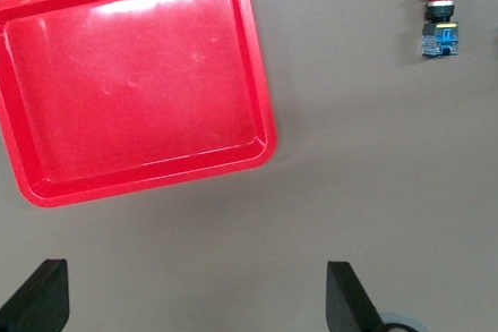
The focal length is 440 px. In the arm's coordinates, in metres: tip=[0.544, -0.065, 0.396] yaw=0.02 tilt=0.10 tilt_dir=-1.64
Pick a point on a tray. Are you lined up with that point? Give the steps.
Tray: at (126, 77)
Where the gripper would land: (221, 94)
Gap right in the picture ~ -0.120 m
Gap up in the picture ~ 0.023 m
Picture right, in the arm's axes = (cos(yaw), sin(yaw)) = (cos(0.02), sin(0.02)) = (1.000, 0.020)
Picture up, in the arm's axes = (-sin(yaw), cos(yaw)) = (-0.020, 1.000)
Move = gap right * picture right + gap up * picture up = -0.120 * (1.000, 0.020) + 0.023 * (-0.020, 1.000) = (-0.120, 0.021) m
Goal = tip + move = (0.544, -0.065) + (-0.120, 0.021) = (0.424, -0.044) m
Length of the move = sqrt((-0.120)**2 + 0.021**2) = 0.122 m
Lined up (within 0.02 m)? 0.122 >= 0.02, so no
